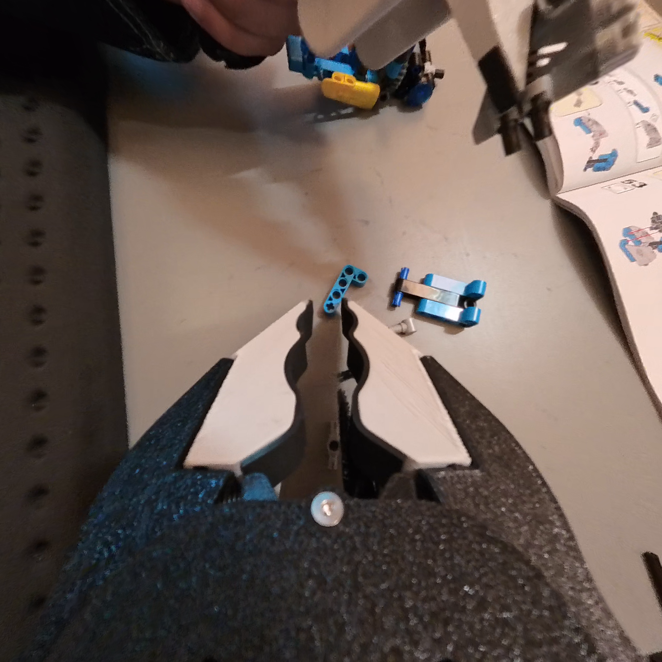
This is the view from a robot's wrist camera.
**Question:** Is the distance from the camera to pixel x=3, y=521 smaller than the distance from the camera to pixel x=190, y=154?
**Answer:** Yes.

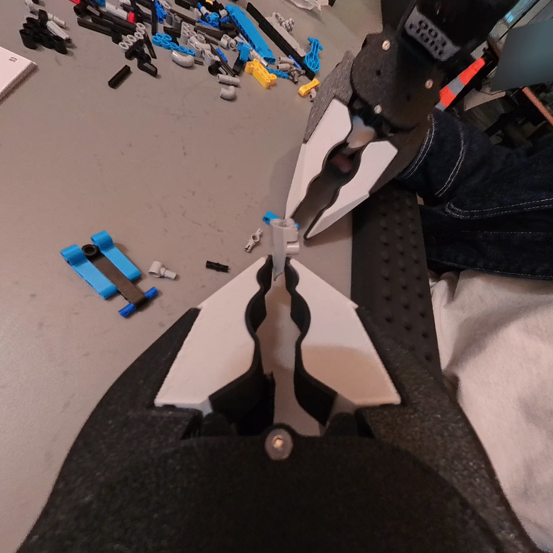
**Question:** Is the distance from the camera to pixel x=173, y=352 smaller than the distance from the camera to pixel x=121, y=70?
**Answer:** Yes.

